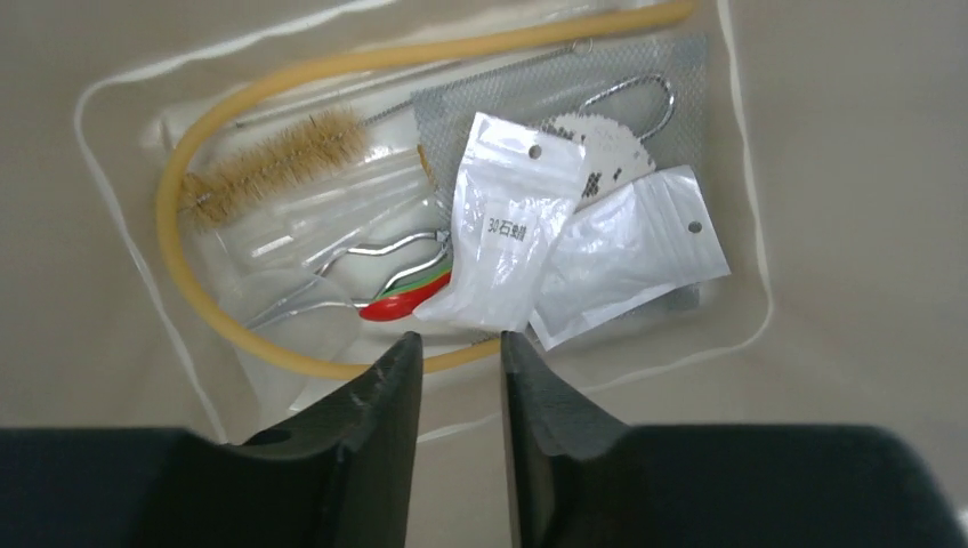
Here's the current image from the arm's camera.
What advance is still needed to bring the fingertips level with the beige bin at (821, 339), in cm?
2.2
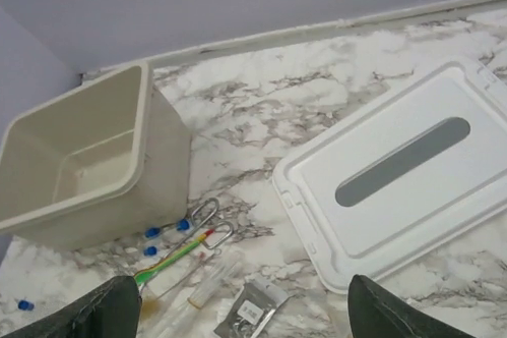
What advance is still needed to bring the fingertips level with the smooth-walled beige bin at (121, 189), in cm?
29.5
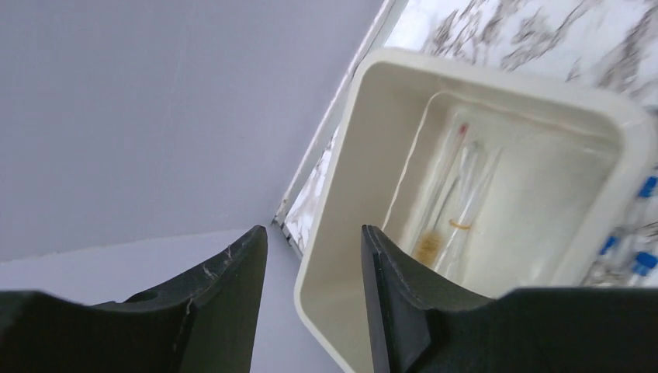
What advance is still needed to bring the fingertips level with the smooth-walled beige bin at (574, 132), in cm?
14.9
